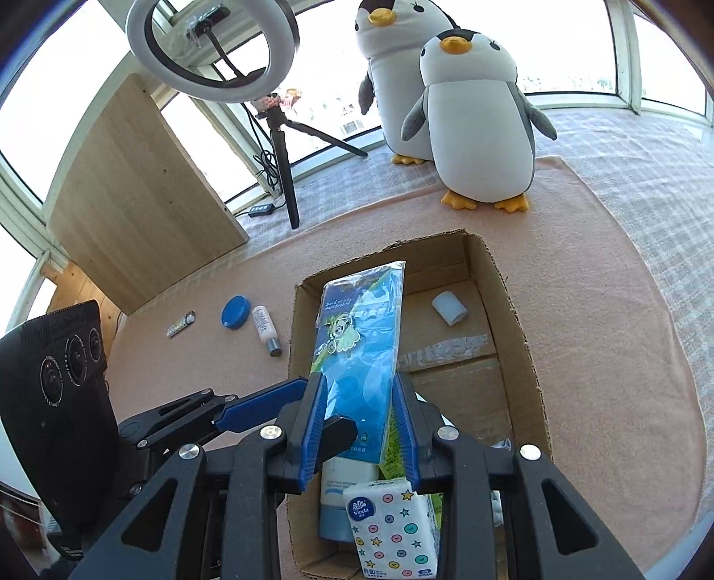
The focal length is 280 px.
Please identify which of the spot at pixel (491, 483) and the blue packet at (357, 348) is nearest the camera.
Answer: spot at pixel (491, 483)
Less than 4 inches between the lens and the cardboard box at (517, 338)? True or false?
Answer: false
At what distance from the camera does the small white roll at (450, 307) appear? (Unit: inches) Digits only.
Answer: 9.1
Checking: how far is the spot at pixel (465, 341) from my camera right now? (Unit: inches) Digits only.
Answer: 8.8
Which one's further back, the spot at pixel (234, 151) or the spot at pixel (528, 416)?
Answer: spot at pixel (234, 151)
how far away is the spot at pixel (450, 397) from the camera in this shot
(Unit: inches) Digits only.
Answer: 8.2
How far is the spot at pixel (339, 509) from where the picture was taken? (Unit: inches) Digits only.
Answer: 6.5
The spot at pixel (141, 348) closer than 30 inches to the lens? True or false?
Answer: true
